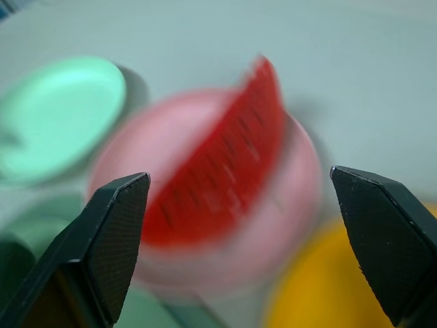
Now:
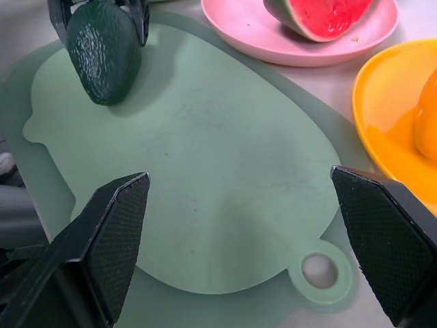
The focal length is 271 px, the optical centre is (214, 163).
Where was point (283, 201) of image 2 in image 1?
out of view
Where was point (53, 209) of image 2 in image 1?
out of view
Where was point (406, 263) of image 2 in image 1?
on the gripper
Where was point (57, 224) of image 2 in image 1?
out of view
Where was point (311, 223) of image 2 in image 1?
out of view
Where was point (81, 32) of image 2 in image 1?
out of view
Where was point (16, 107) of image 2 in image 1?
out of view
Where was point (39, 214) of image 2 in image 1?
out of view
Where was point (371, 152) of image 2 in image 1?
out of view
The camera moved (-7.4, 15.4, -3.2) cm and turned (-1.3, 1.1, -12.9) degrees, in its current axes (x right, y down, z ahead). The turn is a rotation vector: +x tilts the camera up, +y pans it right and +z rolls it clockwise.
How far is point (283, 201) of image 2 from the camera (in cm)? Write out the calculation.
Match in image 1: out of view, so can't triangulate
Estimated depth: about 17.3 cm
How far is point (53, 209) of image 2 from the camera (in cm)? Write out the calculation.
Match in image 1: out of view, so can't triangulate
Estimated depth: about 17.8 cm
